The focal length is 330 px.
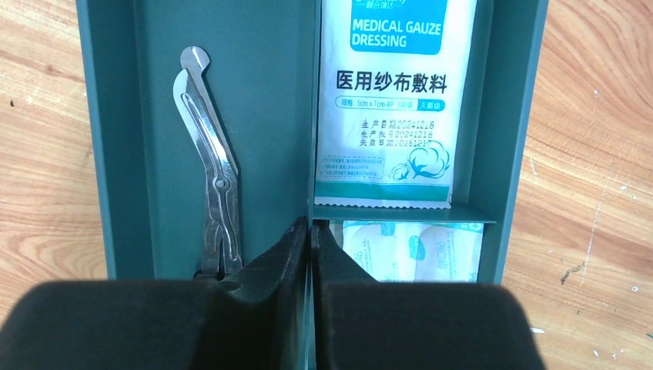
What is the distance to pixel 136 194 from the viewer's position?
5.42 inches

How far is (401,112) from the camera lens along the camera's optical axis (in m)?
0.139

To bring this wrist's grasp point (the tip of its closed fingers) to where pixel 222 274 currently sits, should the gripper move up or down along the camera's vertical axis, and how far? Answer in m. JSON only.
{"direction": "down", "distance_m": 0.024}

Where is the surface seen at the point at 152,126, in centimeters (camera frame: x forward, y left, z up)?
(14.0, 7.3, 2.4)

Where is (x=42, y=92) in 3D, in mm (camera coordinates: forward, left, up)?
(137, 118, 38)

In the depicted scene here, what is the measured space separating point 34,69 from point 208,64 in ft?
0.235

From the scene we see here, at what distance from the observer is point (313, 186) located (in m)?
0.132

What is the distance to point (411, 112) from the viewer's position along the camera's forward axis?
139 mm

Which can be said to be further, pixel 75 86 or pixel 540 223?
pixel 540 223

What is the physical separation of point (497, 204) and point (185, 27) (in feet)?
0.479

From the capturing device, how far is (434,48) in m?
0.133

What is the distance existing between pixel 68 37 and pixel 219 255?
110 mm

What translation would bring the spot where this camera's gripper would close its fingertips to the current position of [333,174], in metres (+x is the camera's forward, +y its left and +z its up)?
(-0.004, -0.010, 0.023)

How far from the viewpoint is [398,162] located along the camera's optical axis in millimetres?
144

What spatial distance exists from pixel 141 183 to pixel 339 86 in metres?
0.093

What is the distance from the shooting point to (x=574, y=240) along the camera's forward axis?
0.162 m

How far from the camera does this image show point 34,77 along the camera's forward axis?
13.6cm

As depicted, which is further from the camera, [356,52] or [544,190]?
[544,190]

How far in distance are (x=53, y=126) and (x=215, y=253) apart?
8.8 cm

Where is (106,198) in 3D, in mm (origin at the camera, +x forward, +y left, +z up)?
(121, 80, -6)

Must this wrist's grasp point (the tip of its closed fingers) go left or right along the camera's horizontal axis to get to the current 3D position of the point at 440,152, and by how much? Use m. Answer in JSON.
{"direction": "right", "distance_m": 0.057}

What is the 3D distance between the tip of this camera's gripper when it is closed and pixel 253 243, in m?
0.028

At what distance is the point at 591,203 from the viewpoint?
15.8cm

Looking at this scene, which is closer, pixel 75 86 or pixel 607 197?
pixel 75 86

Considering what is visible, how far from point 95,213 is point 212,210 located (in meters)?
0.054
